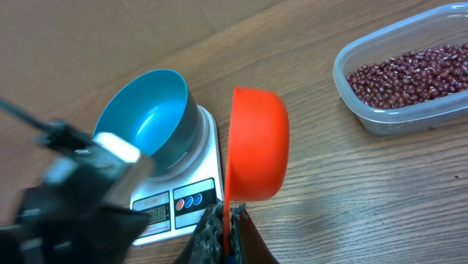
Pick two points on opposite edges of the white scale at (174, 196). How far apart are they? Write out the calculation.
Actual size ≈ 17.7 cm
Opposite edges: (141, 244), (217, 143)
Apparent size = √((217 - 141)² + (244 - 143)²) = 126 px
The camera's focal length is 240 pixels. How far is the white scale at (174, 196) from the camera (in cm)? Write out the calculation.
Depth = focal length · actual size / apparent size = 240 · 17.7 / 126 = 33.7 cm
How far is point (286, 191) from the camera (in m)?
0.298
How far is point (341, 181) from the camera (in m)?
0.278
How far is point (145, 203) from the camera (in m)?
0.353
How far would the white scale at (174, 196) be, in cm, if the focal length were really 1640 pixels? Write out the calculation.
Depth = focal length · actual size / apparent size = 1640 · 17.7 / 126 = 230.4 cm
